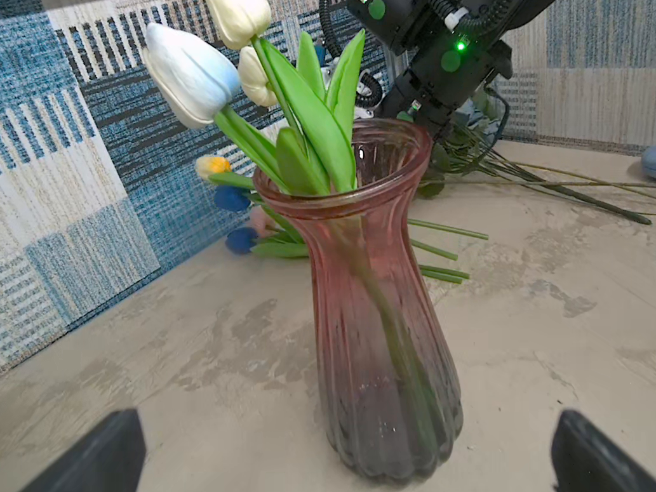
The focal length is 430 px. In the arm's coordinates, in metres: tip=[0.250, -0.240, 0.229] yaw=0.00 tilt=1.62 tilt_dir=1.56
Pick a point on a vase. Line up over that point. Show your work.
Vase: pixel (389, 383)
Spot straight below the gripper: below the image
Error right in the image ≈ 0.005 m
Error up in the image ≈ 0.127 m
Image right, in the arm's axes = (cos(yaw), sin(yaw)) = (cos(0.00), sin(0.00)) = (1.000, 0.000)
Image up, in the arm's axes = (-sin(yaw), cos(yaw)) = (0.000, 1.000)
Move = error right × image right + error up × image up = 0.005 × (1.000, 0.000) + 0.127 × (0.000, 1.000) = (0.005, 0.127) m
New position = tip + move = (0.250, -0.240) + (0.005, 0.127) = (0.255, -0.113) m
Length of the move = √(0.005² + 0.127²) = 0.127 m
Lined up already (within 0.02 m)? 0.127 ≥ 0.02, so no
